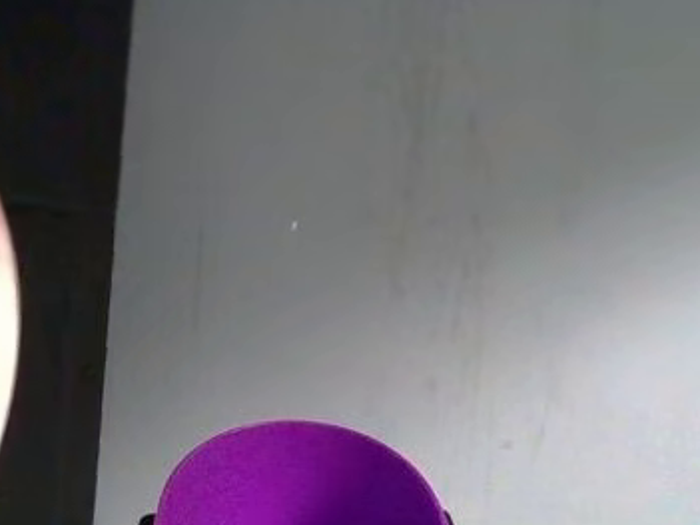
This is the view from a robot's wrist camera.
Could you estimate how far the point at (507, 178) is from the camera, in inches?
It's roughly 28.0 inches from the lens.
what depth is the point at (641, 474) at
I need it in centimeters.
Around 70.2 centimeters.
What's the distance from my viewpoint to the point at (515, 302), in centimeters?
Approximately 71.2 centimeters.
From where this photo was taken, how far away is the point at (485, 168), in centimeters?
That's 71.3 centimeters.
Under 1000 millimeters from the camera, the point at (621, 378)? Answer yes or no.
yes
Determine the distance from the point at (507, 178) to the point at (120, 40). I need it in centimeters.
Around 39.0 centimeters, point to point.
